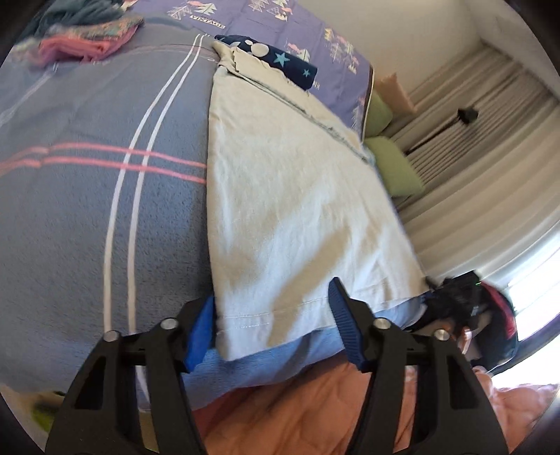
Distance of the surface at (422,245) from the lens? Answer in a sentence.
The camera depth at the surface at (422,245) is 123.6 centimetres.

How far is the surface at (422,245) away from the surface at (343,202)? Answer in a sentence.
As the crow flies, the surface at (422,245) to the surface at (343,202) is 135.0 centimetres.

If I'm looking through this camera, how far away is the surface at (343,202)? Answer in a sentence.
In this image, the depth of the surface at (343,202) is roughly 25.1 centimetres.

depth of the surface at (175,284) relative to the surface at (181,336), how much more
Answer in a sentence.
With the surface at (181,336) set to zero depth, the surface at (175,284) sits at 2.8 centimetres.

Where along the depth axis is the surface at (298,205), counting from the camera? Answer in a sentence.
The range from the camera to the surface at (298,205) is 18.2 centimetres.

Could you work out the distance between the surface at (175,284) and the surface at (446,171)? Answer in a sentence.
The estimated distance from the surface at (446,171) to the surface at (175,284) is 163.1 centimetres.

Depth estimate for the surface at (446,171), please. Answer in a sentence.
The surface at (446,171) is at a depth of 110.9 centimetres.

